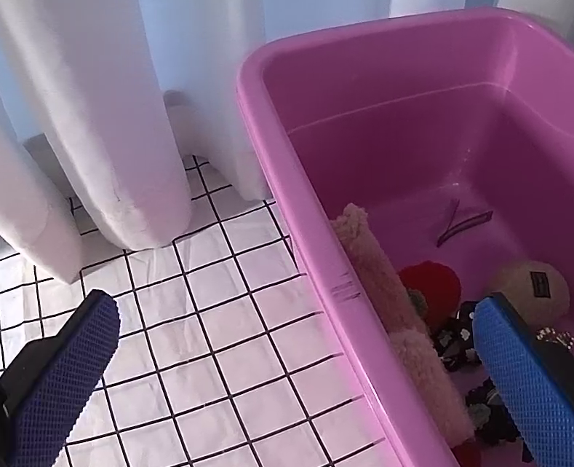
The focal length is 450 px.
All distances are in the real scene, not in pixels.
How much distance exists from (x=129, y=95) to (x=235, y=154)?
0.12 m

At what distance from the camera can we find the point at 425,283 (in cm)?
33.3

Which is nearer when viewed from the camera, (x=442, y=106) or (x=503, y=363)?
(x=503, y=363)

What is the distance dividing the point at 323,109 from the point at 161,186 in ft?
0.47

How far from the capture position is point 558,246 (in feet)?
1.11

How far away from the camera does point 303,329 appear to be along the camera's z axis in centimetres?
36.3

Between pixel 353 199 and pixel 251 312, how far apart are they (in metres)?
0.13

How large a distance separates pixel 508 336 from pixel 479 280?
306 millimetres

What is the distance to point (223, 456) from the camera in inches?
12.12

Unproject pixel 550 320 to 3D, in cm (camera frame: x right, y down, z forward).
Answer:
(20.9, 7.7, 31.1)

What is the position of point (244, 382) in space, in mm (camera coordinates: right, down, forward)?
(-33, 118, 340)

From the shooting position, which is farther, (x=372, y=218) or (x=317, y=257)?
(x=372, y=218)

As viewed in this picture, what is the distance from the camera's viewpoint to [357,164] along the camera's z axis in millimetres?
362

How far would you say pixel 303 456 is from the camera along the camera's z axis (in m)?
0.31

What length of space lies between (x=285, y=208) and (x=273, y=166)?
0.02 m

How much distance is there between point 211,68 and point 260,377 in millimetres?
239

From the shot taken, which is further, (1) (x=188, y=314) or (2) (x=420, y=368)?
(1) (x=188, y=314)

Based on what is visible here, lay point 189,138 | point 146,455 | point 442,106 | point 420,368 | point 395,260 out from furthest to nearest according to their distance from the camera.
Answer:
point 189,138, point 395,260, point 442,106, point 146,455, point 420,368

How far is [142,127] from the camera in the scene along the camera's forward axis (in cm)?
30.2

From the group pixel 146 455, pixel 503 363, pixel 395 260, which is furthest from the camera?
pixel 395 260

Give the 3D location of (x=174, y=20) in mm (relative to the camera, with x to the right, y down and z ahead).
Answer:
(-87, -159, 304)

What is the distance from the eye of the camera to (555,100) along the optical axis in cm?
29.4

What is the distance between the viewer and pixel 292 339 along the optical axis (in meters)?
0.36
